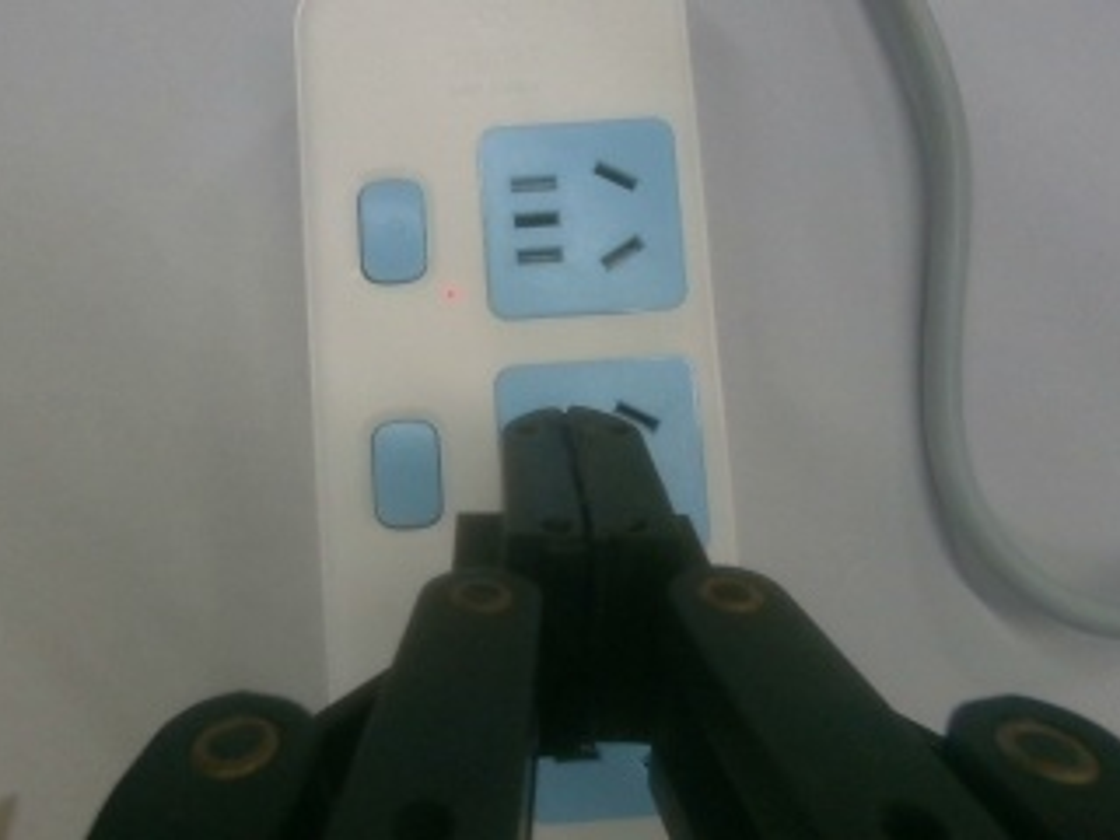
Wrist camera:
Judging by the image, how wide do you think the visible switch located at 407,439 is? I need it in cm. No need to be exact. 1
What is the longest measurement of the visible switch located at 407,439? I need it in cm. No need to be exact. 2
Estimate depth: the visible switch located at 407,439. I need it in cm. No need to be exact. 13
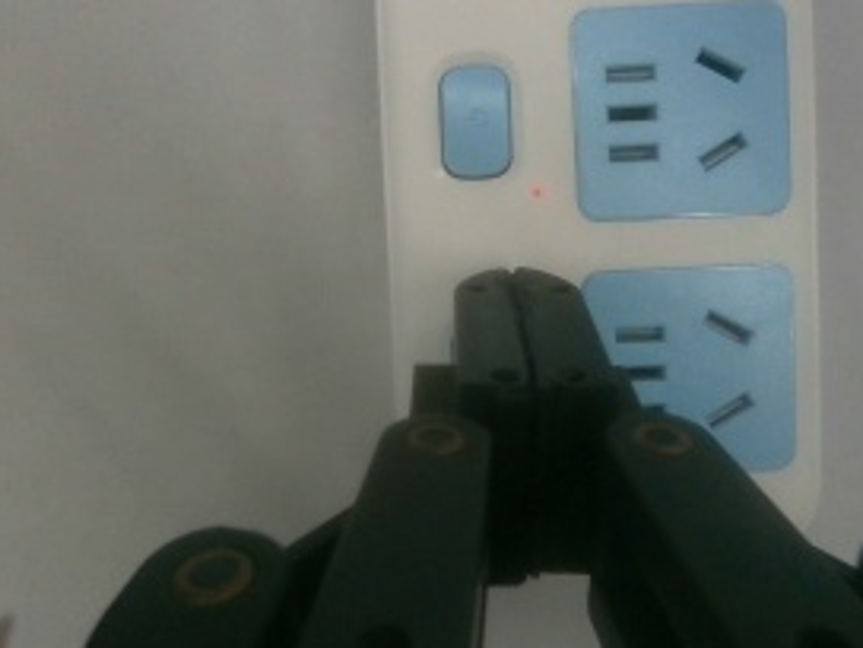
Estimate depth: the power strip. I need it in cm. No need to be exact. 11
